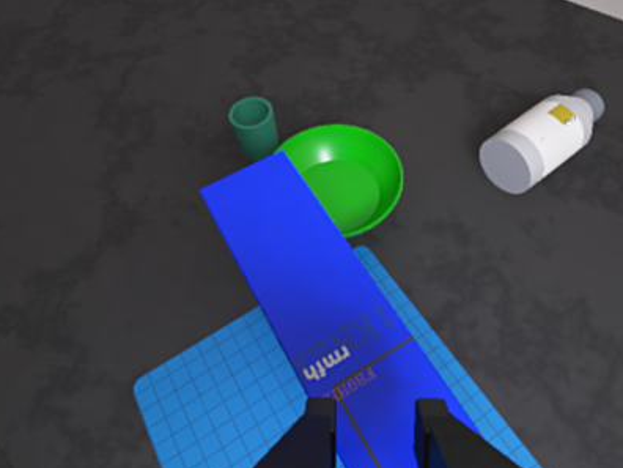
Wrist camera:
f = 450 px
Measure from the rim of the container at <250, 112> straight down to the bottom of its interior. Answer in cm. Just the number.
3.9
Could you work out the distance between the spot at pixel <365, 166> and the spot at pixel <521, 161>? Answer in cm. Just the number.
12.6
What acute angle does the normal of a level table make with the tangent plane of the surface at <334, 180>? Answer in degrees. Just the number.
90
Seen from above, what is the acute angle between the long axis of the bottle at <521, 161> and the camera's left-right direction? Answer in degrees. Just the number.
36
